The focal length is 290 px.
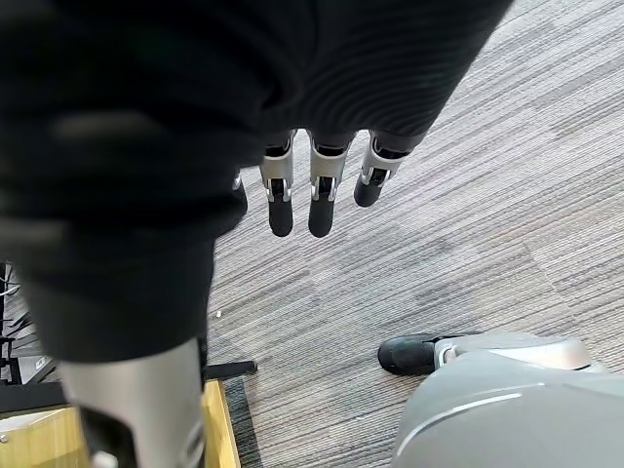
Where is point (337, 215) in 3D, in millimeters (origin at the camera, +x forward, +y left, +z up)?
(626, -71, 63)

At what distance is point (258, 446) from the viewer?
568mm

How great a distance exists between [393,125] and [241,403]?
0.649 m

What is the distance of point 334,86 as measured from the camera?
6.6 cm

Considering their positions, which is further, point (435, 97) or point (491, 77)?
point (491, 77)

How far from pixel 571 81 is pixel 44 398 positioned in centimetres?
90.1

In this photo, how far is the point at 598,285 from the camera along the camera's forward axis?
1.435 ft

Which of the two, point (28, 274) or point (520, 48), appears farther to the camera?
point (520, 48)

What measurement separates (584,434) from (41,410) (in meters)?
0.411

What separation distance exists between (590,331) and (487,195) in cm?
25.6

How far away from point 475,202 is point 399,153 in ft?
1.586

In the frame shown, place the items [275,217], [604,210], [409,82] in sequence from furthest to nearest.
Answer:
[604,210] → [275,217] → [409,82]

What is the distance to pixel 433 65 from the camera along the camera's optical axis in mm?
63

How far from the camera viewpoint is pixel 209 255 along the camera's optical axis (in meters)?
0.058

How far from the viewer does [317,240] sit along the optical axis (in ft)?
2.063

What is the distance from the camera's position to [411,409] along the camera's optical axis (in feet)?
0.499

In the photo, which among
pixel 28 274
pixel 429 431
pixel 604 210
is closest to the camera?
pixel 28 274

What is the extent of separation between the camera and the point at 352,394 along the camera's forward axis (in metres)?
0.527

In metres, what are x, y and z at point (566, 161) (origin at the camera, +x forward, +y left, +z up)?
(0.491, -0.443, 0.142)

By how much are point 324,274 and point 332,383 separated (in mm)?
206

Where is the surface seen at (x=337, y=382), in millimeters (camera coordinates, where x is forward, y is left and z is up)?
(542, -62, -253)

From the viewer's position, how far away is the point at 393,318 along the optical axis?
21.01 inches

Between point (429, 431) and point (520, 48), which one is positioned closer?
point (429, 431)
